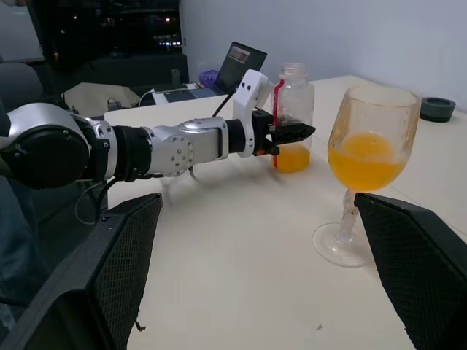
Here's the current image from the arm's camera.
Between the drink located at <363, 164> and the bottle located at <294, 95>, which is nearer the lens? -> the drink
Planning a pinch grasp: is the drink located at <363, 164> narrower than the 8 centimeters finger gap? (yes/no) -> yes
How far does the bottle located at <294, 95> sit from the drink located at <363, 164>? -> approximately 19.4 centimeters
